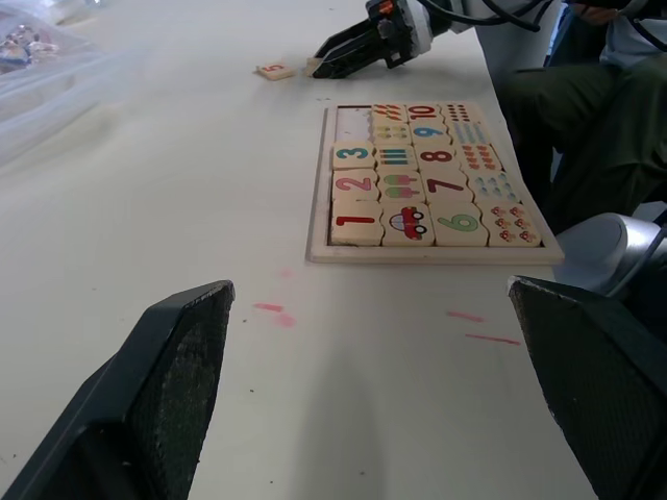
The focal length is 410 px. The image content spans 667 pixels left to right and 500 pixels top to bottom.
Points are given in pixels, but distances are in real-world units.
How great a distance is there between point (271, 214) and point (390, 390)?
0.13 meters

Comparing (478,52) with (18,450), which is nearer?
(18,450)

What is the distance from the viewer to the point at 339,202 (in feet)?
0.79

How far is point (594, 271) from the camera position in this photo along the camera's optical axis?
1.280ft

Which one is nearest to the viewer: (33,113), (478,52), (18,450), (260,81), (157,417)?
(157,417)

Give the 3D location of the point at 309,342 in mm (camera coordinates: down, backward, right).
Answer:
(39, -174, -10)

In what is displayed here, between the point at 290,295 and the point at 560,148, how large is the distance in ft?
3.08

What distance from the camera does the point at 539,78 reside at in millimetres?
914

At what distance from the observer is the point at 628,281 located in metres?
0.33

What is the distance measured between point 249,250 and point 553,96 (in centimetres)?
93.1

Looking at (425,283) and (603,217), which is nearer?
(425,283)

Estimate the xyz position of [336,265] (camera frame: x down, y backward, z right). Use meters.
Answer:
(0.008, -0.210, 0.001)

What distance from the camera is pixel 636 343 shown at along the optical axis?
0.214 ft

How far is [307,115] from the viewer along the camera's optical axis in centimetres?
34.9

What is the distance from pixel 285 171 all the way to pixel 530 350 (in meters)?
0.22

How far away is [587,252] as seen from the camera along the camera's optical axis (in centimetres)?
40.4

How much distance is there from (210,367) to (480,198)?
20.1cm

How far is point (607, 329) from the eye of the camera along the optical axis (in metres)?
0.07

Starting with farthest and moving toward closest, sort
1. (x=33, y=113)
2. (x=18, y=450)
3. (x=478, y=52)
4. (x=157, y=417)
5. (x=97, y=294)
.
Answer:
1. (x=478, y=52)
2. (x=33, y=113)
3. (x=97, y=294)
4. (x=18, y=450)
5. (x=157, y=417)

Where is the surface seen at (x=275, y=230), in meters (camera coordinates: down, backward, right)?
(-0.011, -0.230, -0.032)

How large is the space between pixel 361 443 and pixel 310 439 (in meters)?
0.02

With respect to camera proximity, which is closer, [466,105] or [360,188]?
[360,188]

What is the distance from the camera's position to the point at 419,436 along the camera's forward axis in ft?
0.47
